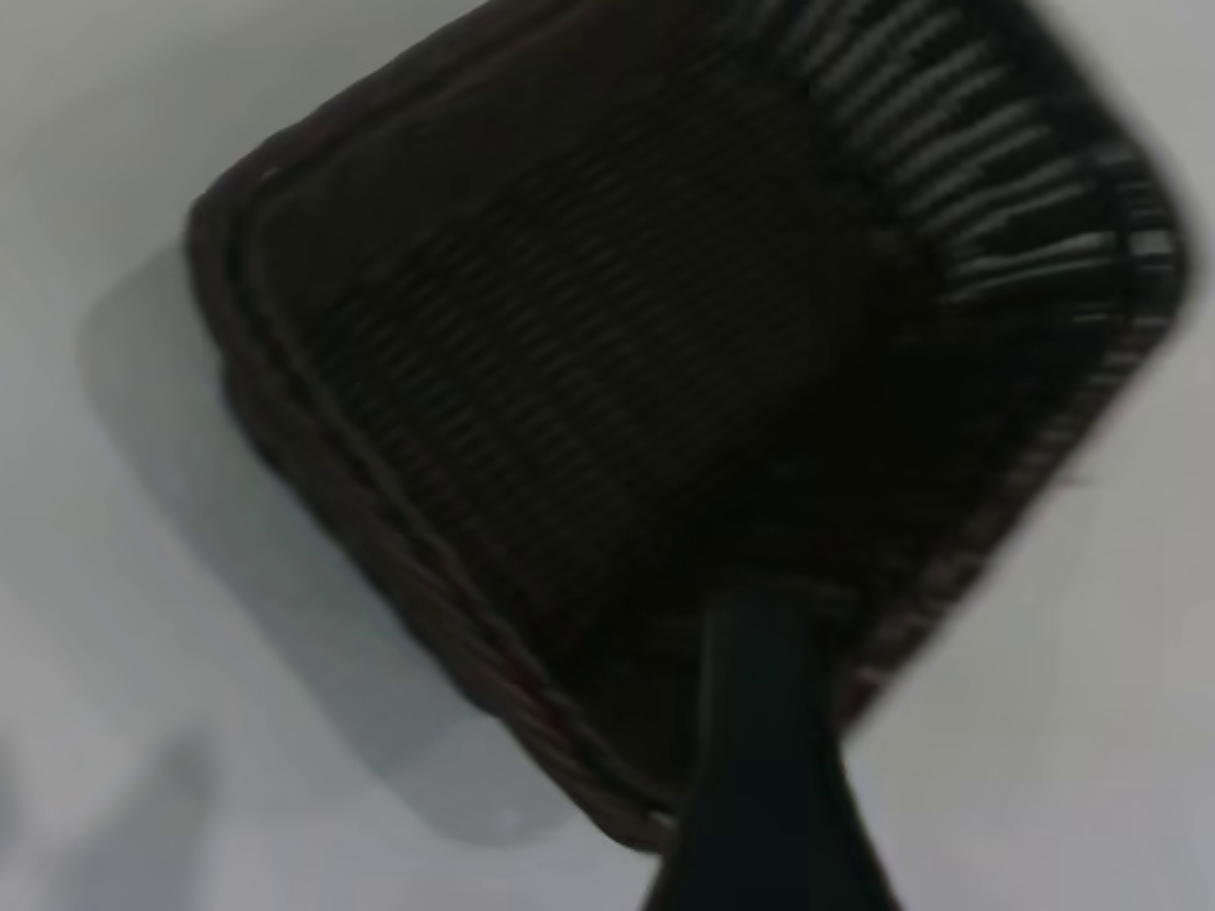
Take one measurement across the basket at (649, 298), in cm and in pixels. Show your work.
Actual size ≈ 20.2 cm
Edge pixels: (476, 7), (943, 619)
Size in pixels = √((943 - 476)² + (619 - 7)²) = 770 px
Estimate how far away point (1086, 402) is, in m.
0.425
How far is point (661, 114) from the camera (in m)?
0.521
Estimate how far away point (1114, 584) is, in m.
0.559
